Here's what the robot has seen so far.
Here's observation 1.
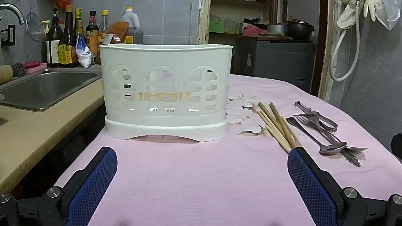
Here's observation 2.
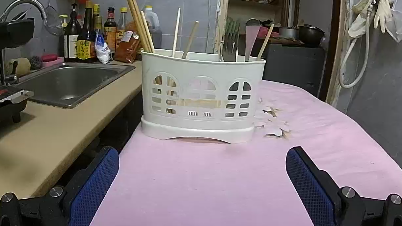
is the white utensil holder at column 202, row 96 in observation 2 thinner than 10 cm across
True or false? false
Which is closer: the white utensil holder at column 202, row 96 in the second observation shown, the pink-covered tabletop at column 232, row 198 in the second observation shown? Closer: the pink-covered tabletop
